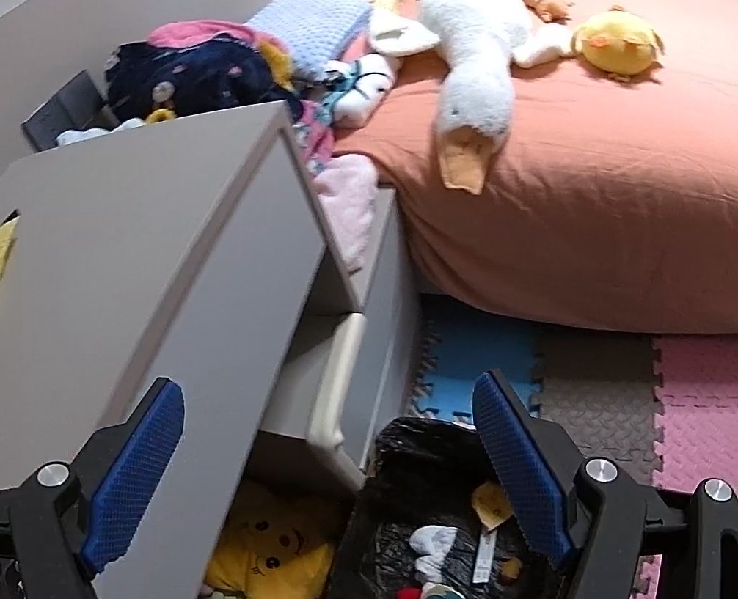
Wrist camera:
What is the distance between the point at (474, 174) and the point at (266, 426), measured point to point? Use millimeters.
Estimated: 479 millimeters.
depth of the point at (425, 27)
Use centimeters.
The camera is 88.1 centimeters from the point at (425, 27).
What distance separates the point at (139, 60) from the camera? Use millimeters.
Looks like 586 millimeters.
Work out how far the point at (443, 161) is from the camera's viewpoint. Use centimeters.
Approximately 68.6 centimeters.
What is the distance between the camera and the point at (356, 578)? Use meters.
Depth: 0.657 meters.
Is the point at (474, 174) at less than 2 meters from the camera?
Yep
